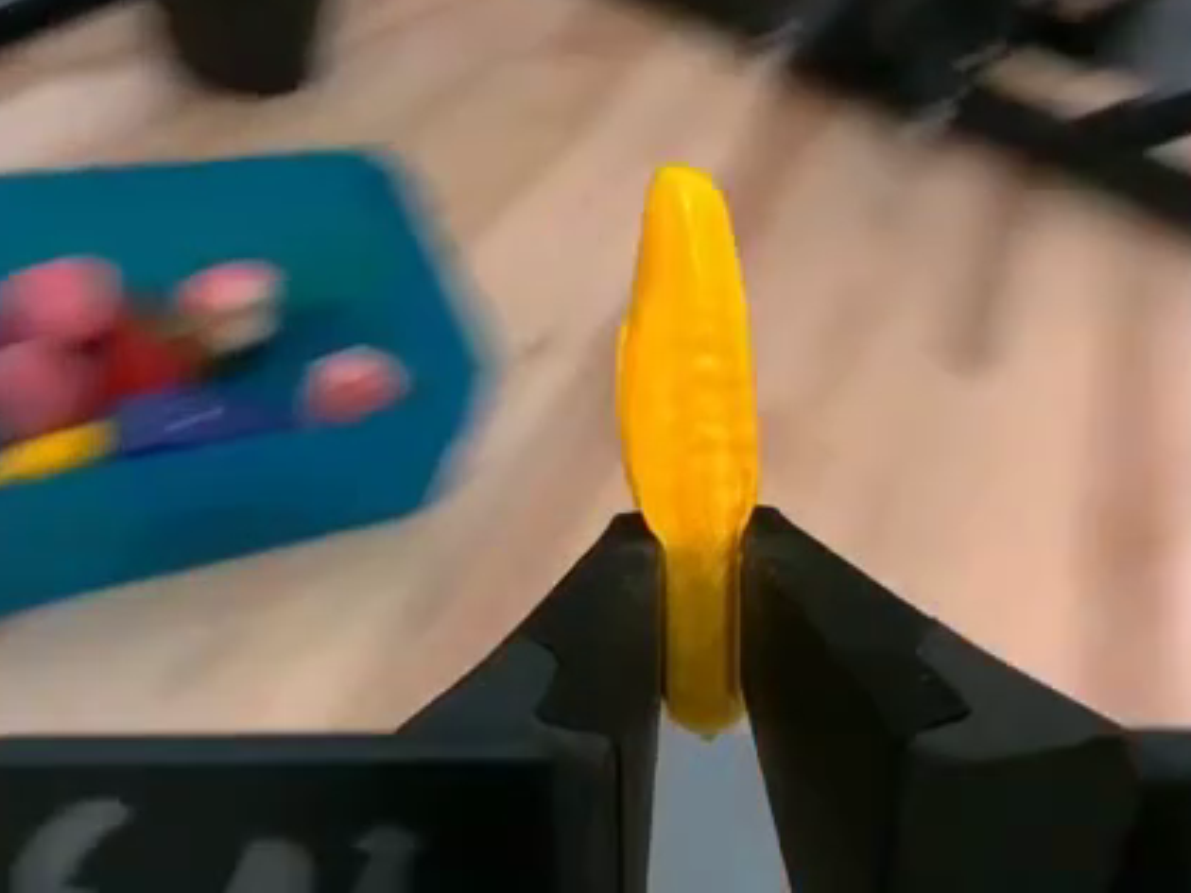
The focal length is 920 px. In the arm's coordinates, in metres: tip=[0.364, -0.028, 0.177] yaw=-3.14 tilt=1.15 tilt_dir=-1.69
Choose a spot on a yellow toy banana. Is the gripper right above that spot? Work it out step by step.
Yellow toy banana: at (690, 426)
Where the gripper would land: (692, 552)
Gap right in the picture ≈ -0.006 m
Gap up in the picture ≈ 0.004 m
Picture right, in the arm's axes = (cos(yaw), sin(yaw)) = (cos(-3.14), sin(-3.14)) = (-1.000, -0.002)
Picture up, in the arm's axes = (-sin(yaw), cos(yaw)) = (0.002, -1.000)
Move = gap right × picture right + gap up × picture up = -0.006 × (-1.000, -0.002) + 0.004 × (0.002, -1.000) = (0.006, -0.004) m
Target = tip + move = (0.364, -0.028) + (0.006, -0.004) = (0.370, -0.032) m
Length of the move = √(0.006² + (-0.004)²) = 0.007 m
Lined up (within 0.02 m)? 0.007 < 0.02, so yes
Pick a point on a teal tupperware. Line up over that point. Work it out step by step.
Teal tupperware: at (304, 486)
Where the gripper would land: (692, 552)
Gap right in the picture ≈ -0.067 m
Gap up in the picture ≈ 0.110 m
Picture right, in the arm's axes = (cos(yaw), sin(yaw)) = (cos(-3.14), sin(-3.14)) = (-1.000, -0.002)
Picture up, in the arm's axes = (-sin(yaw), cos(yaw)) = (0.002, -1.000)
Move = gap right × picture right + gap up × picture up = -0.067 × (-1.000, -0.002) + 0.110 × (0.002, -1.000) = (0.067, -0.110) m
Target = tip + move = (0.364, -0.028) + (0.067, -0.110) = (0.431, -0.138) m
Length of the move = √(0.067² + (-0.110)²) = 0.129 m
Already lined up (within 0.02 m)? 0.129 ≥ 0.02, so no
